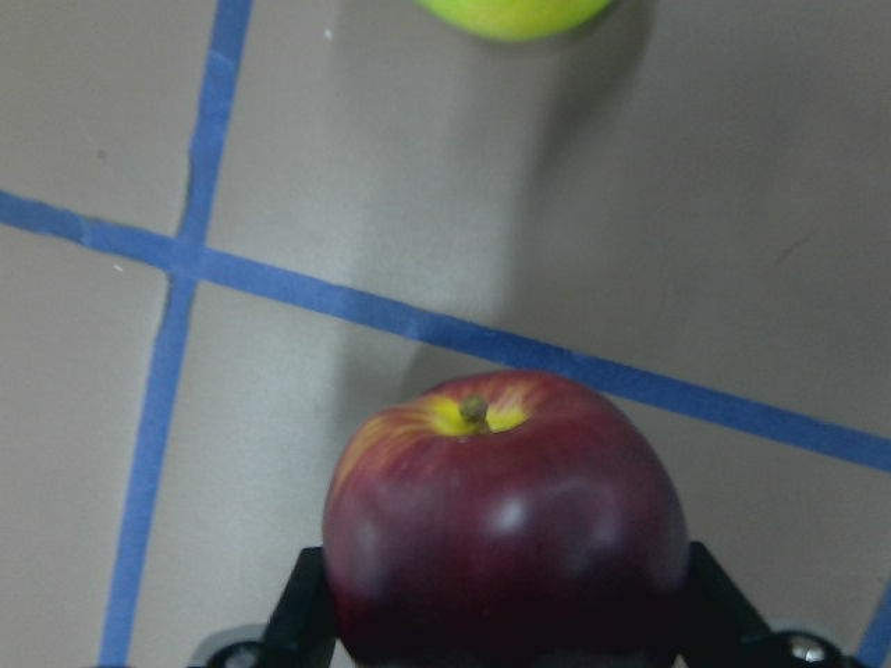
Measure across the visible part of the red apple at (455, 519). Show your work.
Real size: about 9.5 cm
Opposite edges: (323, 519), (682, 519)
Size in pixels = 682 - 323 = 359 px
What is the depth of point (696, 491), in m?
0.197
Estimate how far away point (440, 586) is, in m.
0.128
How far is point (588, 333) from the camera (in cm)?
19.0
